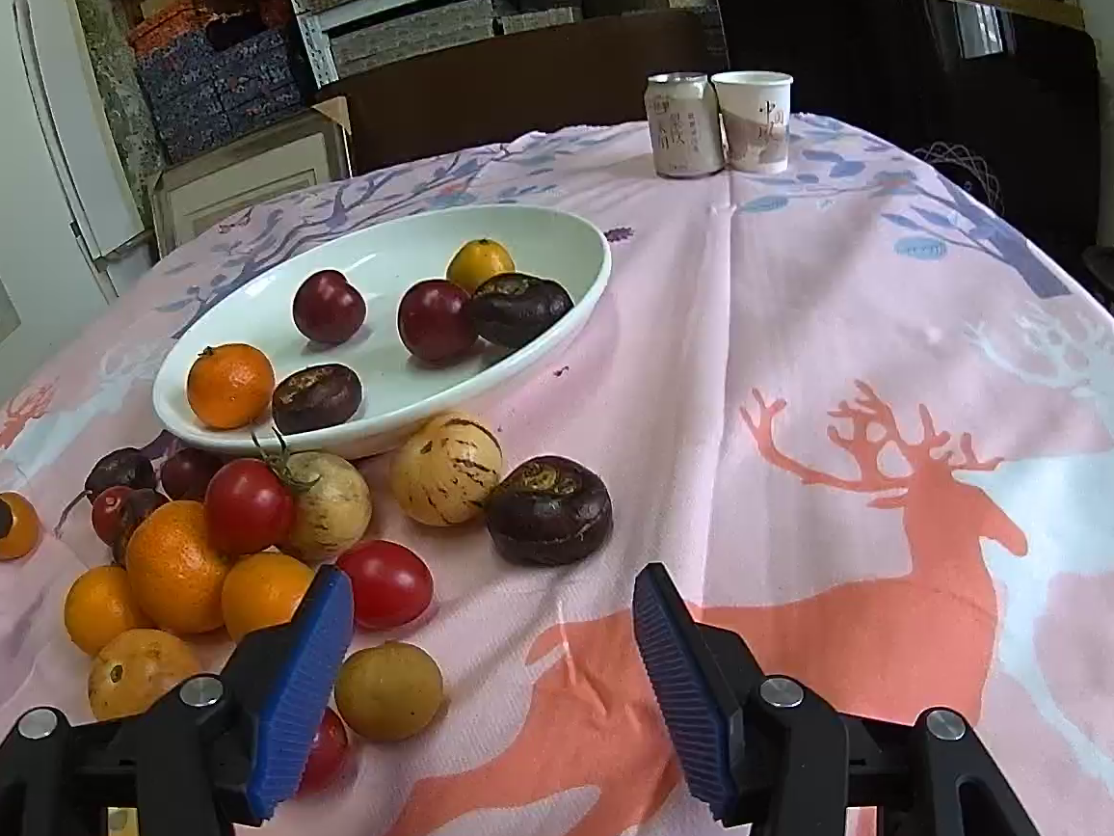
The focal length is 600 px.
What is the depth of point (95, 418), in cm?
35.8
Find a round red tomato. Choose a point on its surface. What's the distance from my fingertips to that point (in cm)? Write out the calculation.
Where the fingertips would meet: at (500, 589), depth: about 12.9 cm
Round red tomato: at (392, 579), depth: about 16.9 cm
Ahead = object depth - fingertip depth = 16.9 - 12.9 = 4.0 cm
Right of the fingertips: about -3.1 cm
Down from the fingertips: about 0.9 cm
Distance = sqrt(ahead^2 + right^2 + down^2) = sqrt(4.0^2 + (-3.1)^2 + 0.9^2) = 5.1 cm
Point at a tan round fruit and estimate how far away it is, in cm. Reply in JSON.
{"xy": [392, 685], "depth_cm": 13.9}
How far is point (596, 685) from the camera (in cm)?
14.6
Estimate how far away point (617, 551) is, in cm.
18.1
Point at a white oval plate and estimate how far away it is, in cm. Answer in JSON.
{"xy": [386, 257], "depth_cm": 40.2}
